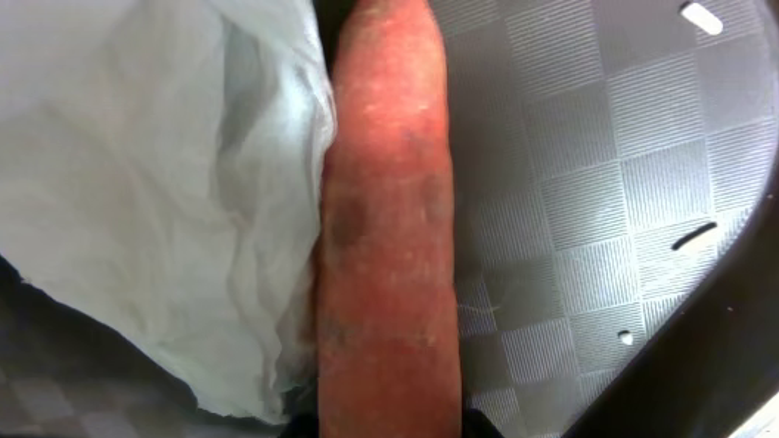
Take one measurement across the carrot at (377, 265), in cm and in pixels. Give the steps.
Actual span ~ 2.0 cm
Endpoints: (320, 267), (451, 263)
Span in the image = sqrt((451 - 320)**2 + (267 - 263)**2) = 131 px
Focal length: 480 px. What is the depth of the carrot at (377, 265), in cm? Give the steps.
Distance from the camera = focal length * actual span / span in the image = 480 * 2.0 / 131 = 7.3 cm
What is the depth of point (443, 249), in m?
0.074
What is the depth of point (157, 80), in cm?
6.3
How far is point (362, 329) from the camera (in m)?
0.074
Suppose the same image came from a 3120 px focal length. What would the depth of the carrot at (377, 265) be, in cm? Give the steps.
Distance from the camera = focal length * actual span / span in the image = 3120 * 2.0 / 131 = 47.6 cm
